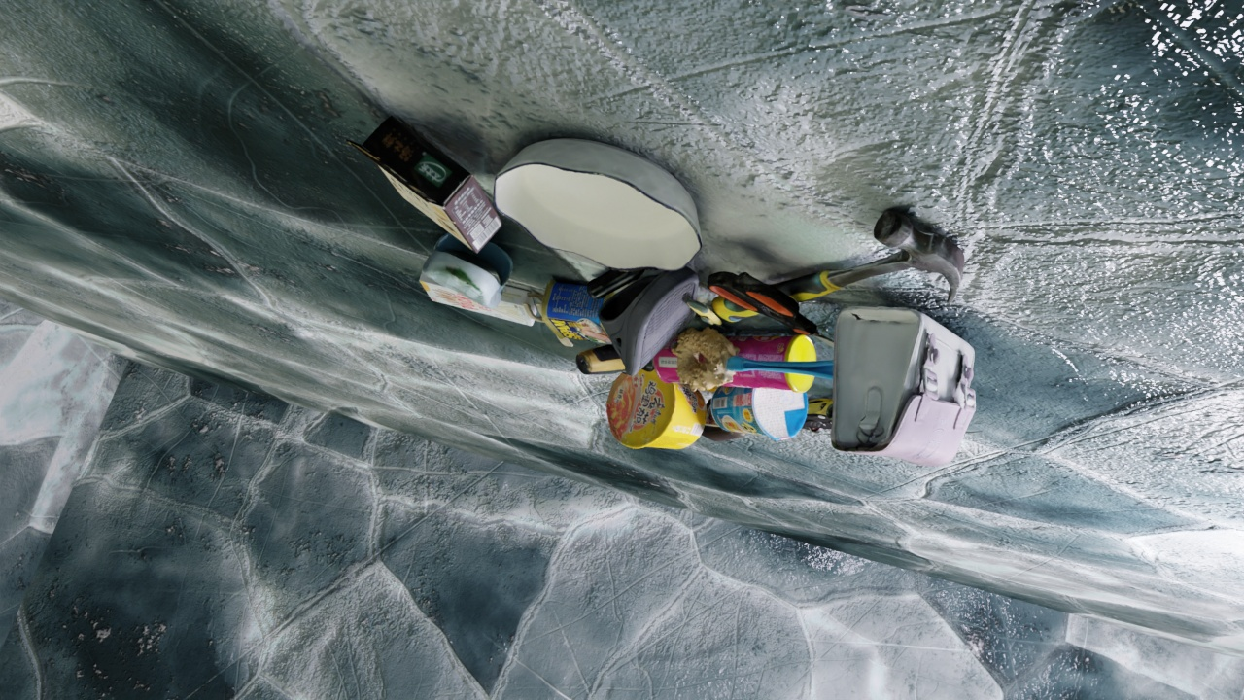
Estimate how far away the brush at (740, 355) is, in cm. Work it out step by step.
Edges: (655, 361), (832, 362)
Real span across the view: about 21.3 cm
Span in pixels = sqrt((832 - 655)^2 + (362 - 361)^2) = 177 px
Focal length: about 890 px
Depth = focal length * real span / span in pixels = 890 * 21.3 / 177 = 107.1 cm
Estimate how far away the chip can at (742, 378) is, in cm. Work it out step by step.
Edges: (652, 359), (817, 359)
Real span across the view: about 21.3 cm
Span in pixels = 817 - 652 = 165 px
Depth = focal length * real span / span in pixels = 890 * 21.3 / 165 = 114.9 cm
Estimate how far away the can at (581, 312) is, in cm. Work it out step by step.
Edges: (571, 282), (571, 346)
Real span across the view: about 8.4 cm
Span in pixels = 346 - 282 = 64 px
Depth = focal length * real span / span in pixels = 890 * 8.4 / 64 = 116.8 cm
